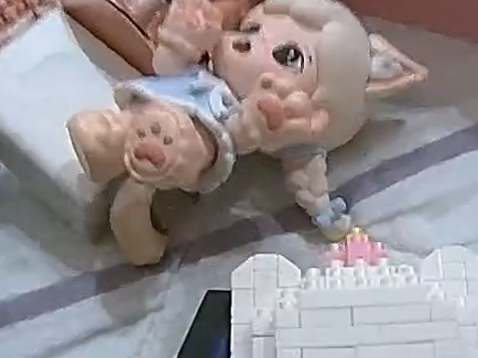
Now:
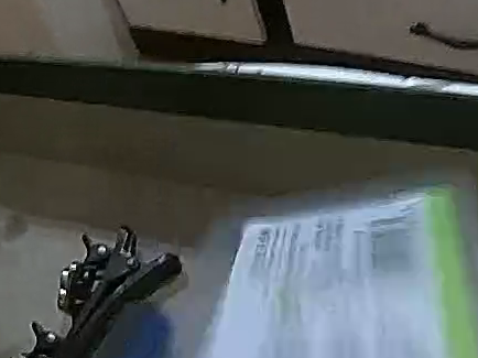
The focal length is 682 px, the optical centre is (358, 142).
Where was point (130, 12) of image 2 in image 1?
out of view
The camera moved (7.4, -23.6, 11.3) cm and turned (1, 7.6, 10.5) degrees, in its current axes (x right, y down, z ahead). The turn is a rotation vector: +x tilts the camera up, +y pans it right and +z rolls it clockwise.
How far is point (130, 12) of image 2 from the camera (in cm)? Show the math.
In image 1: out of view, so can't triangulate
Depth ≈ 122.8 cm
